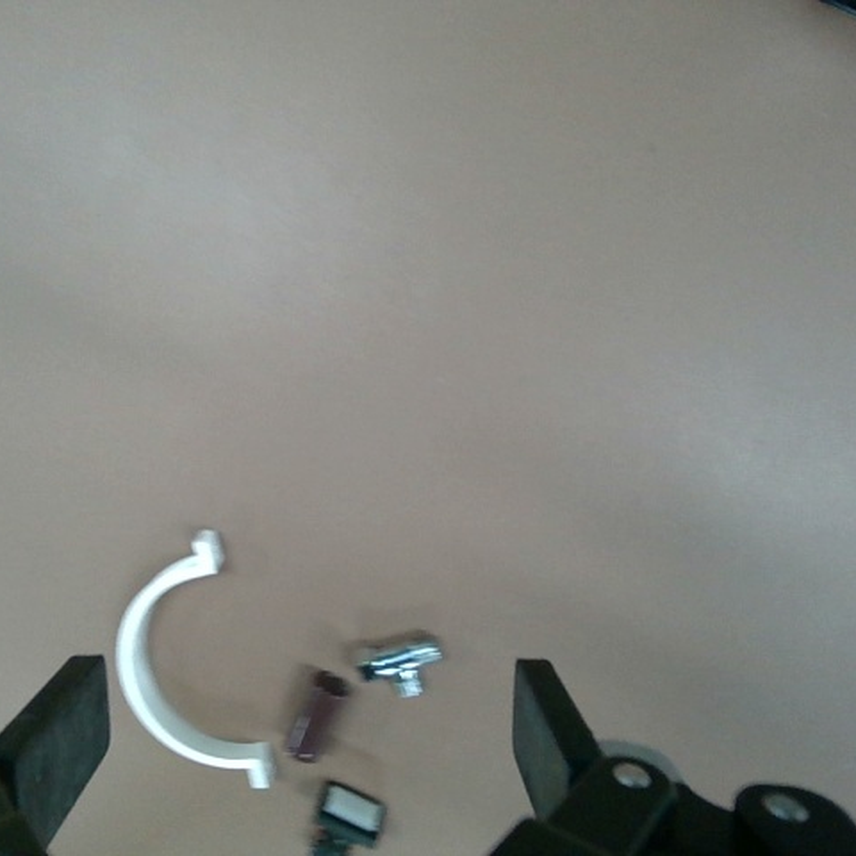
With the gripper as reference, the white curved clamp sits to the left.
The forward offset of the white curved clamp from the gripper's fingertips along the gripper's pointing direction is 351 mm.
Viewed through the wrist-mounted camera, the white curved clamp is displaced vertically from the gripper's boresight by 175 mm down.
